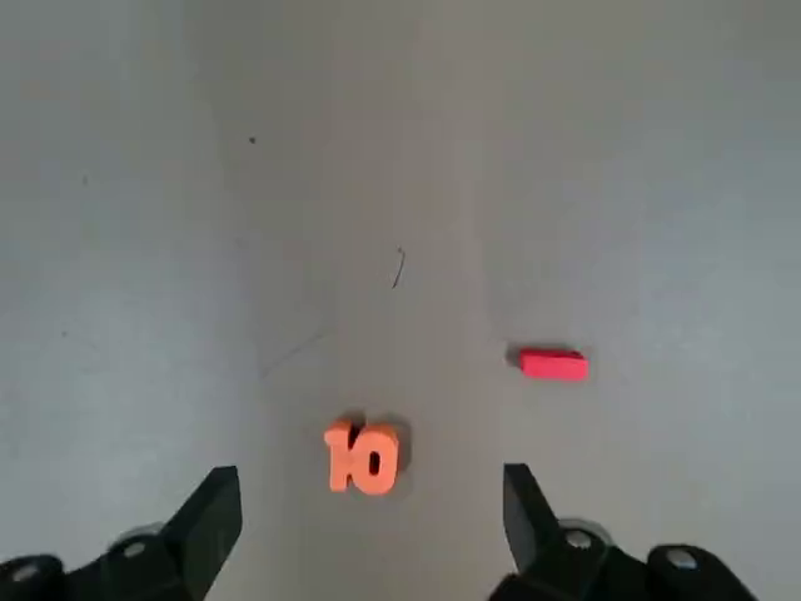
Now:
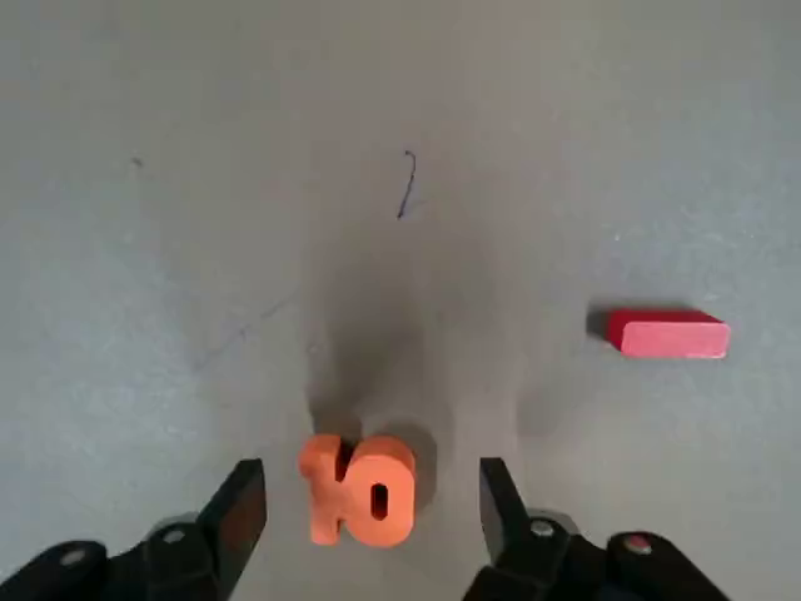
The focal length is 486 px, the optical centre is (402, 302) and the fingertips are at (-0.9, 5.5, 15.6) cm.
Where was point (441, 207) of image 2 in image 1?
[418, 282]
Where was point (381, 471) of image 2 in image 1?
[376, 444]
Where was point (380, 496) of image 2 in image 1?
[375, 460]
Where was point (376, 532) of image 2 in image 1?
[372, 484]
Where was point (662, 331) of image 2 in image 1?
[550, 363]
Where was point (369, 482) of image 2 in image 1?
[368, 451]
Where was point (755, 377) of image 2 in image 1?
[609, 395]
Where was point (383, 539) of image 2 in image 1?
[377, 488]
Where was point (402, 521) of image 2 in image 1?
[388, 477]
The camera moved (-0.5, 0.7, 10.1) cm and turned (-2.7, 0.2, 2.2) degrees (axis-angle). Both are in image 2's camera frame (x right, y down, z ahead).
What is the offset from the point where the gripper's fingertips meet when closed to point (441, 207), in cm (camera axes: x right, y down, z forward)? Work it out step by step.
Same point in image 1: (418, 282)
Lens distortion: small
Corrected for the turn = (418, 282) rotated by (2.7, -0.2, -2.2) degrees = (415, 258)
Disparity in y = 258 − 207 = 51 px
Pixels from centre = 258 − 302 = -44 px
Depth = (focal length × move down − pixels from centre × move ahead) / disparity = (486 × 0.7 − (-44) × 10.1) / 51 = (340.2 − (-444.4)) / 51 = 784.6 / 51 = 15.4 cm
Right of the camera = (x − centre x) × depth / focal length = (441 − 402) × 15.4 / 486 = 1.2 cm
Down from the camera = (y − centre y) × depth / focal length = (207 − 302) × 15.4 / 486 = -3.0 cm
From the fingertips = (right, down, depth) − fingertips = (1.2, -3.0, 15.4) − (-0.9, 5.5, 15.6) = (2.1, -8.5, -0.2) cm
Between the fingers? no
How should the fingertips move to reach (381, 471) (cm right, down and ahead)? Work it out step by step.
Same point in image 1: (376, 444)
Lens distortion: small
Corrected for the turn = (376, 444) rotated by (2.7, -0.2, -2.2) degrees = (380, 420)
Disparity in y = 420 − 471 = -51 px
Pixels from centre = 420 − 302 = 118 px
Depth = (focal length × move down − pixels from centre × move ahead) / disparity = (486 × 0.7 − 118 × 10.1) / (-51) = (340.2 − 1191.8) / (-51) = -851.6 / (-51) = 16.7 cm
Right of the camera = (x − centre x) × depth / focal length = (381 − 402) × 16.7 / 486 = -0.7 cm
Down from the camera = (y − centre y) × depth / focal length = (471 − 302) × 16.7 / 486 = 5.8 cm
From the fingertips = (right, down, depth) − fingertips = (-0.7, 5.8, 16.7) − (-0.9, 5.5, 15.6) = (0.2, 0.3, 1.1) cm
Between the fingers? maybe
